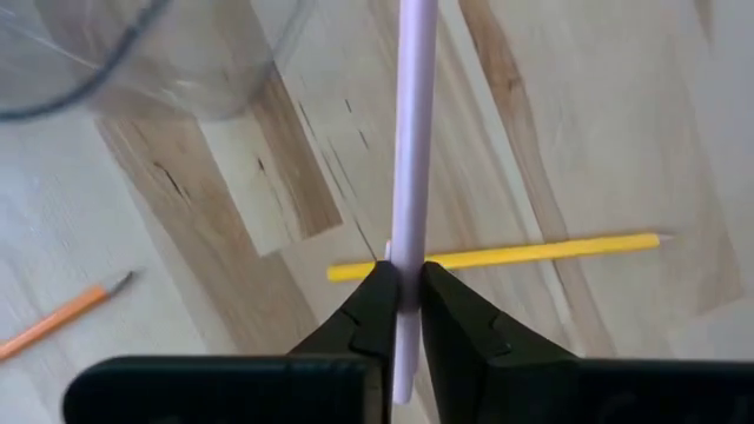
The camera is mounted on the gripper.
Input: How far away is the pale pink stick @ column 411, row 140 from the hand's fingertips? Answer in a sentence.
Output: The gap from the gripper tips to the pale pink stick @ column 411, row 140 is around 0.041 m.
